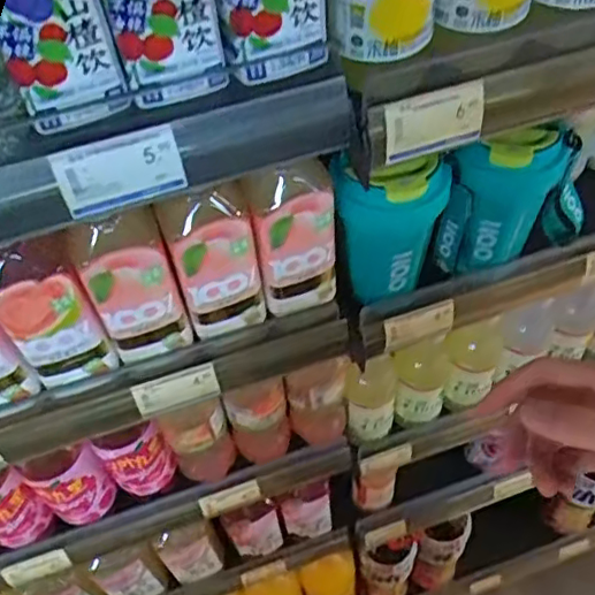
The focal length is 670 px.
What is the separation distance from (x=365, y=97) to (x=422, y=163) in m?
0.093

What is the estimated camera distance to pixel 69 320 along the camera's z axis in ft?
1.516

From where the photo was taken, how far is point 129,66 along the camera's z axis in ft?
1.137

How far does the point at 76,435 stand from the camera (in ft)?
1.781

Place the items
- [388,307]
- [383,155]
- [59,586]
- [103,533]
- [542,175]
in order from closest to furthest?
1. [383,155]
2. [542,175]
3. [388,307]
4. [103,533]
5. [59,586]

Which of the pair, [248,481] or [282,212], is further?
[248,481]

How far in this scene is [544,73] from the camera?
42.9 cm

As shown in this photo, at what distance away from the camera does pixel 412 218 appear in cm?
49.6

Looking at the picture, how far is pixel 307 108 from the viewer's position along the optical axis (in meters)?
0.381

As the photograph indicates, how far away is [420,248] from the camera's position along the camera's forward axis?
0.529m

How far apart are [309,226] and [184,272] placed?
3.64 inches

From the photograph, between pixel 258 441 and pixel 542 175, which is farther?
pixel 258 441

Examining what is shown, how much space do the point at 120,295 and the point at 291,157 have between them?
157 millimetres

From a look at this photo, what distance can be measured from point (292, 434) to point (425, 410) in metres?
0.162

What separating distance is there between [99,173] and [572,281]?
45.7cm

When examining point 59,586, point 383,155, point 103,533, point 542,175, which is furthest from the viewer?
point 59,586

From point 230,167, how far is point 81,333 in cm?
17.5

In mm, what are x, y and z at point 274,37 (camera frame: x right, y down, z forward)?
(-12, -137, 354)

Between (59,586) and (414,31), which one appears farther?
(59,586)

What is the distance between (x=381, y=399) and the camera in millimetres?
747

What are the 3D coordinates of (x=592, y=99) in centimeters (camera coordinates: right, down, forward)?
(19.8, -13.3, 45.2)

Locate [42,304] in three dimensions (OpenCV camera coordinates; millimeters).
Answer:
(-166, 4, 440)

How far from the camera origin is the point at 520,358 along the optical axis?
2.516 feet
